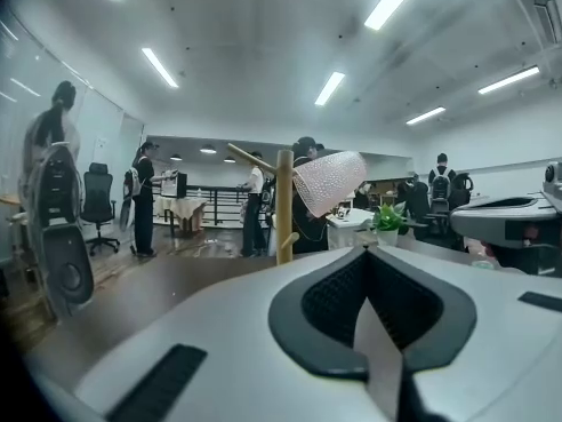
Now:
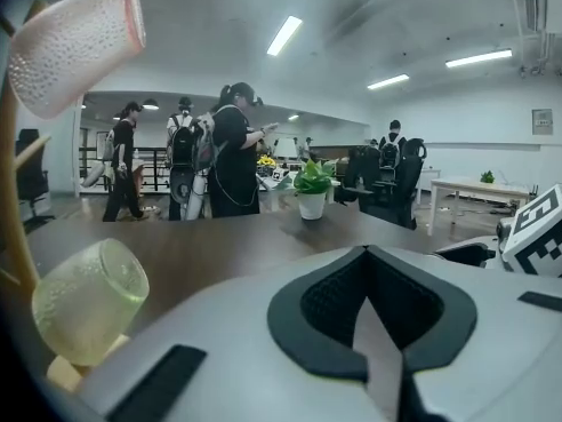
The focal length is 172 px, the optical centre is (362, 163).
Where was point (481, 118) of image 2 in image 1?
[522, 137]
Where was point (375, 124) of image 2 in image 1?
[417, 156]
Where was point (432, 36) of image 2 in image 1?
[461, 67]
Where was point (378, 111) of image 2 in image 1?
[419, 143]
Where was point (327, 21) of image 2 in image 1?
[364, 69]
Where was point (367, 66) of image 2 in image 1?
[404, 104]
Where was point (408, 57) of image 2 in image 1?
[441, 90]
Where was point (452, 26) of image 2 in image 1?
[478, 55]
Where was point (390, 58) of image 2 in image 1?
[425, 94]
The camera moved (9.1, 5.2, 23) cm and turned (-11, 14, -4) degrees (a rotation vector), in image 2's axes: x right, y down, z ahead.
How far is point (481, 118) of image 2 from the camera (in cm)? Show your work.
In image 1: (522, 137)
Lens distortion: too large to triangulate
Estimated depth ≈ 400.2 cm
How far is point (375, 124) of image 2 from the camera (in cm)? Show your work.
In image 1: (417, 156)
Lens distortion: small
With the camera's turn undone = (417, 156) rotated by (11, -14, 4) degrees = (375, 126)
Parallax in y = 126 - 124 = 2 px, too small to triangulate
Estimated depth ≈ 636.4 cm
